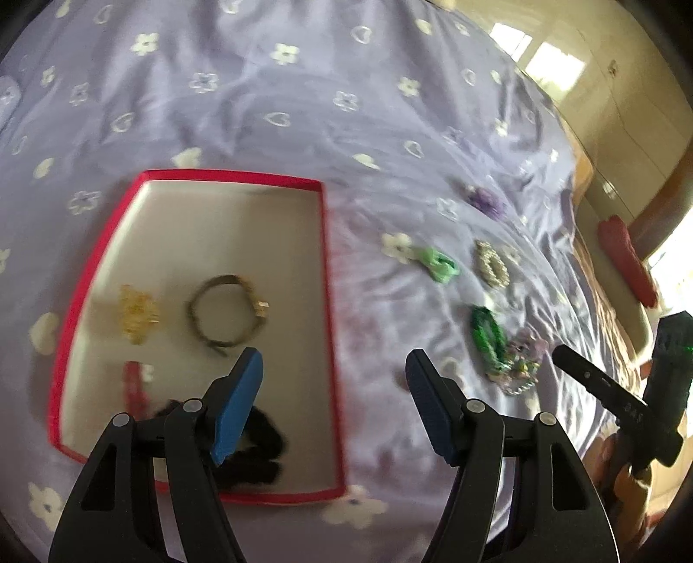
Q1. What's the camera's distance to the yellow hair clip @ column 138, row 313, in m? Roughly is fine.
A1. 0.16 m

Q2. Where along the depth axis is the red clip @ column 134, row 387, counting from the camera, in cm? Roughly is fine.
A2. 14 cm

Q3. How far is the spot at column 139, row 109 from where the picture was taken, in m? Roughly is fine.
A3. 0.25 m

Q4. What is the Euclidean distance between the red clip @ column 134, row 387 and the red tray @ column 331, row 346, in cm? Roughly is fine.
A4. 15 cm

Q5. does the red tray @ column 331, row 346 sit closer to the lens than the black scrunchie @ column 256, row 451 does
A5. No

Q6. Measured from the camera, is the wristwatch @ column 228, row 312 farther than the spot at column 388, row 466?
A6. Yes

